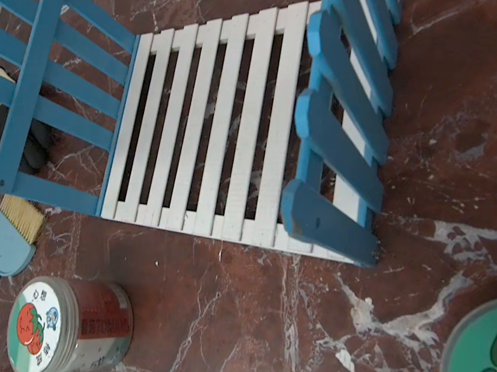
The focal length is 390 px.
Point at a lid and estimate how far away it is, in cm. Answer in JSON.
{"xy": [37, 310], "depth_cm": 35.8}
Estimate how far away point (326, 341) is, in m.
0.296
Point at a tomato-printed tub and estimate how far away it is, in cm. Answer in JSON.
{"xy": [72, 318], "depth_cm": 34.1}
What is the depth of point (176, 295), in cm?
38.1
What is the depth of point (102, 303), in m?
0.380
